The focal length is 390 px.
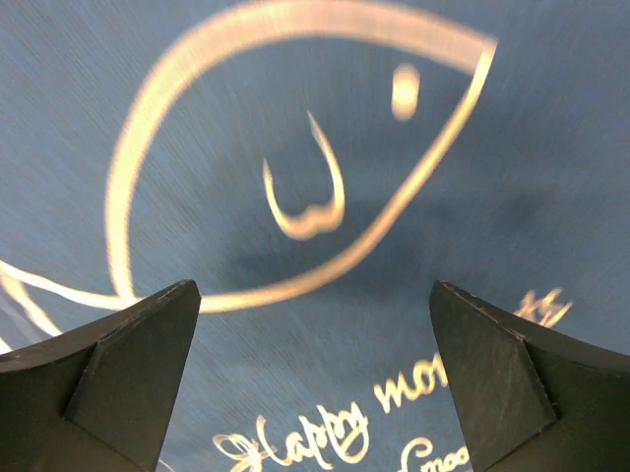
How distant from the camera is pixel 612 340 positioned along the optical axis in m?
0.17

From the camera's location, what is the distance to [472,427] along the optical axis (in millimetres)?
109

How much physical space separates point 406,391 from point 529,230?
9.6 cm

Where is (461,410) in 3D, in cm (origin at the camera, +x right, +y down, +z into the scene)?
(4.6, 5.4, 11.7)

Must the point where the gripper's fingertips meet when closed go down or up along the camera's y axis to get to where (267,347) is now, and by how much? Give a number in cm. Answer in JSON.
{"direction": "down", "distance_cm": 3.5}

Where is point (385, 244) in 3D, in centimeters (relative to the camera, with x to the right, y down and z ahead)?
(3.2, 0.4, 16.6)

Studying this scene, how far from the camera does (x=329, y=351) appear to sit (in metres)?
0.19

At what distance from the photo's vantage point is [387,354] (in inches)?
7.36

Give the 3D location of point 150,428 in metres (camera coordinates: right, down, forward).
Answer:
(-0.045, 0.054, 0.108)

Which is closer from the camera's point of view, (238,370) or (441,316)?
(441,316)

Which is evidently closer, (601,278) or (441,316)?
(441,316)

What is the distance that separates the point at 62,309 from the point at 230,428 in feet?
0.35

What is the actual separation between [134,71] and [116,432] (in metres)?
0.12

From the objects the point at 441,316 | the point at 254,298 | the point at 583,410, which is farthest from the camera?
the point at 254,298

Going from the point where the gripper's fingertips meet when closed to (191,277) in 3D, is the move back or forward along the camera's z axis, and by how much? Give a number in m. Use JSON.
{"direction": "forward", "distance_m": 0.027}

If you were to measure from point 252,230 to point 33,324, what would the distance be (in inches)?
4.91

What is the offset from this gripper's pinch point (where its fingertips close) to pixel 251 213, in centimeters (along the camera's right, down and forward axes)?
(-2.5, -2.9, 1.5)

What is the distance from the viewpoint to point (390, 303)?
178 millimetres

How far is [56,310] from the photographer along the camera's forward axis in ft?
0.61

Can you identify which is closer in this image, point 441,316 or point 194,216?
point 441,316

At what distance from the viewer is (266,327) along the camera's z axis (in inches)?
7.41

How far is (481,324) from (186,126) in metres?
0.13

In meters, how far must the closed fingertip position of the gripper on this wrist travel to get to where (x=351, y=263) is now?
0.03

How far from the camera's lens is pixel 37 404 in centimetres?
6.5

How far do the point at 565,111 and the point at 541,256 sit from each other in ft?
0.20

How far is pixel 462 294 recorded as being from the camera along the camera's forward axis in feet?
0.40

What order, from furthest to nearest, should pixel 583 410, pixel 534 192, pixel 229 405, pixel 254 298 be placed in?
pixel 229 405 > pixel 254 298 > pixel 534 192 > pixel 583 410
